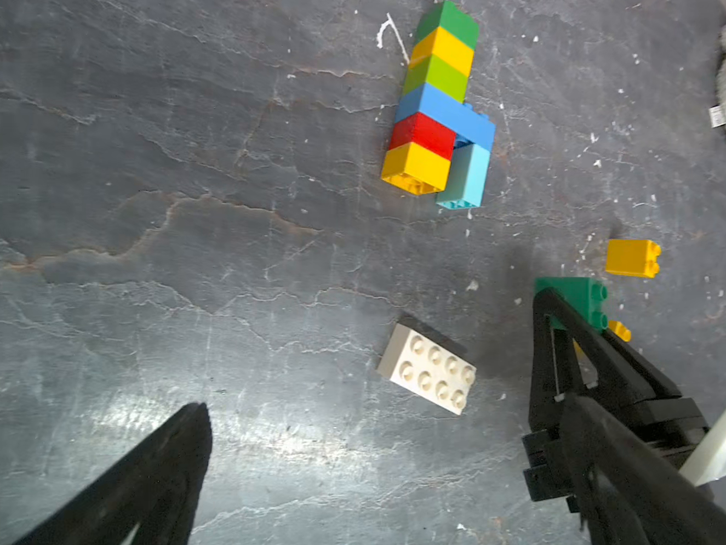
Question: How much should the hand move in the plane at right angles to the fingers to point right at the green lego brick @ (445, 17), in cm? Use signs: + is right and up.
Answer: [4, 9]

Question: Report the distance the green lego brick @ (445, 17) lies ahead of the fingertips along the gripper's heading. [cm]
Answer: 21

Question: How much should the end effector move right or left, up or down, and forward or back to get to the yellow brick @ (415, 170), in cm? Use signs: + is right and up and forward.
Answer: [2, 1, 15]

